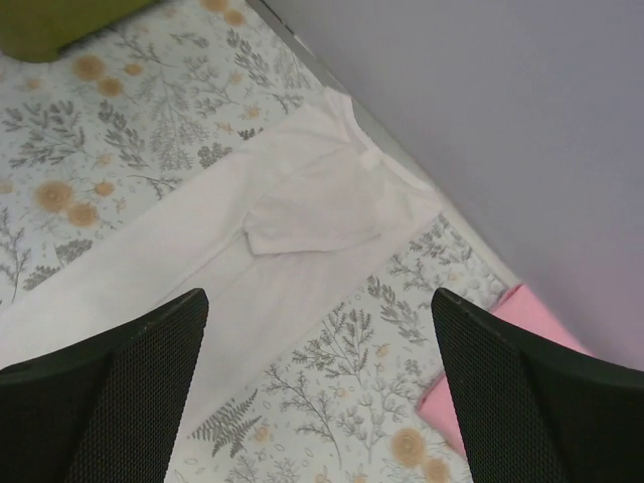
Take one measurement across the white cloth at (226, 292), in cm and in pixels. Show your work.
True span ≈ 22.7 cm
Endpoints: (162, 200), (272, 358)
Span in pixels = √((272 − 162)² + (358 − 200)²) = 193 px
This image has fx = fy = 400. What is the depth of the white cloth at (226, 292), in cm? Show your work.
Distance = focal length × true span ÷ span in pixels = 400 × 22.7 ÷ 193 = 47.0 cm
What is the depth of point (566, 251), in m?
0.441
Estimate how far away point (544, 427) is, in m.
0.074
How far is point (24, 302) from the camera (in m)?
0.416
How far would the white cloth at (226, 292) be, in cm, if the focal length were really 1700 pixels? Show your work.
Distance = focal length × true span ÷ span in pixels = 1700 × 22.7 ÷ 193 = 199.9 cm
